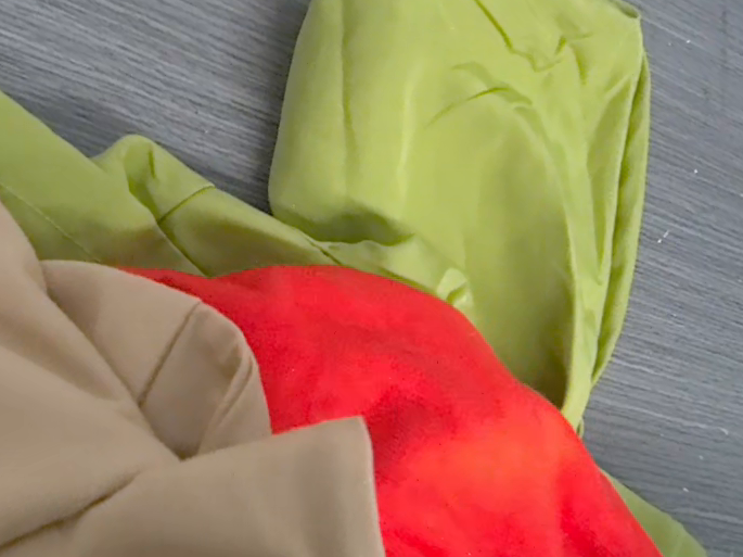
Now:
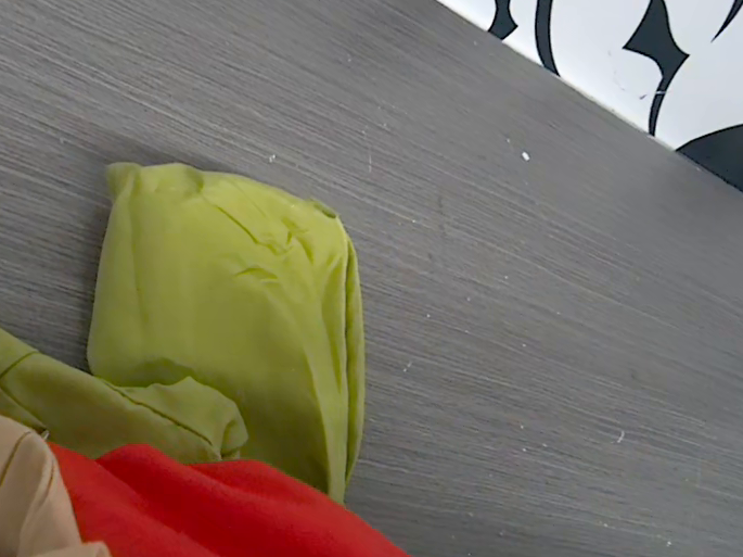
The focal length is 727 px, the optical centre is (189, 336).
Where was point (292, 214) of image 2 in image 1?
[572, 10]
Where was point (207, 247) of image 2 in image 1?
[449, 49]
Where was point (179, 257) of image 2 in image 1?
[409, 62]
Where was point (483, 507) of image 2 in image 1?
[741, 423]
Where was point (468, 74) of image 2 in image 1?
out of view
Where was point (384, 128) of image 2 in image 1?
out of view
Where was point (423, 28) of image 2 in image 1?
out of view
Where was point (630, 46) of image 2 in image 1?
out of view
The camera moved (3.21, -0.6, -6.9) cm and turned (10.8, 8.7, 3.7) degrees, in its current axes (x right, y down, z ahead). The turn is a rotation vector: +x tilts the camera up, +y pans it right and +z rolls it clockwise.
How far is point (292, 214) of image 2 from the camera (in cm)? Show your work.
Match in image 1: (572, 10)
Lens distortion: small, but non-square pixels can throw off triangulation
Depth ≈ 33.1 cm
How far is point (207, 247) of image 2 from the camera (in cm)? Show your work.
Match in image 1: (449, 49)
Lens distortion: small, but non-square pixels can throw off triangulation
Depth ≈ 31.3 cm
